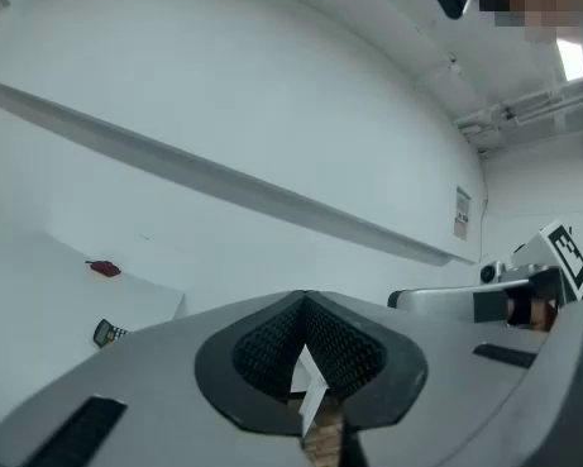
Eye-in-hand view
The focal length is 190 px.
The picture puts the spot at <134, 174> at a depth of 763mm.
The distance from the camera to the spot at <235, 65> is 724mm.
The distance from the spot at <134, 174> to the spot at <221, 204> is 475mm.
From the camera's viewpoint, the farther of the spot at <448, 139> and the spot at <276, 31> is the spot at <448, 139>.
In this photo, of the spot at <297, 36> and the spot at <435, 90>, the one closer to the camera is the spot at <297, 36>.
